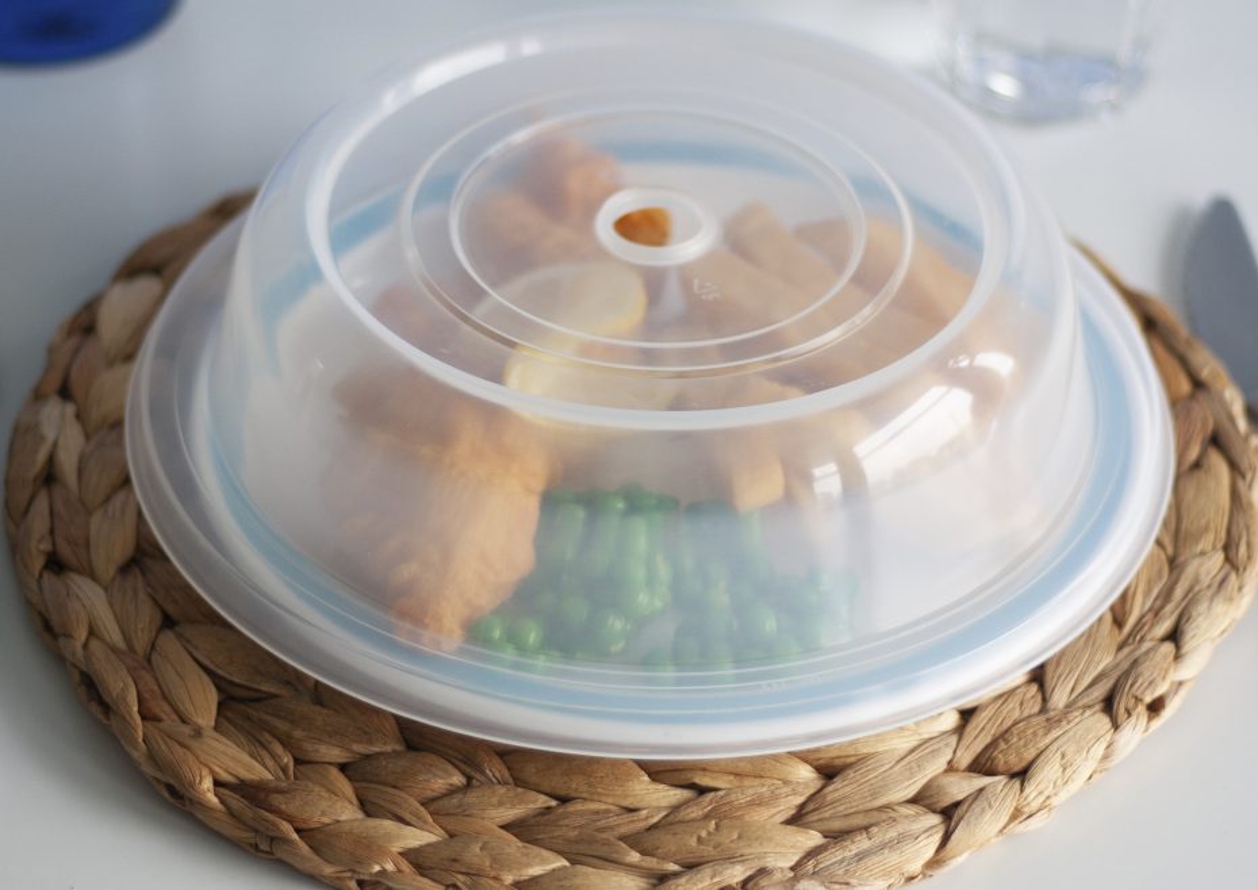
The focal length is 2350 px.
The span of the pile of peas along its longest direction is 9.1 centimeters.
The span of the clear plastic dome lid along its longest direction is 26.4 centimeters.
